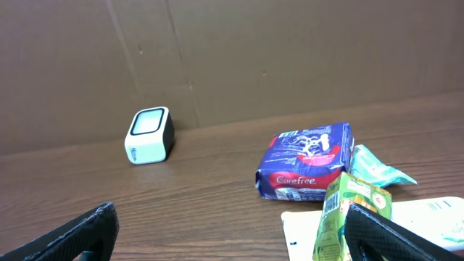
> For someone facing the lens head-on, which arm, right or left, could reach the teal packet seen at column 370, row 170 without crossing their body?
Left.
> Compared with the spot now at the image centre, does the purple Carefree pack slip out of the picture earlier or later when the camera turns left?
Earlier.
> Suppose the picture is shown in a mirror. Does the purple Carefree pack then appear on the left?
Yes.
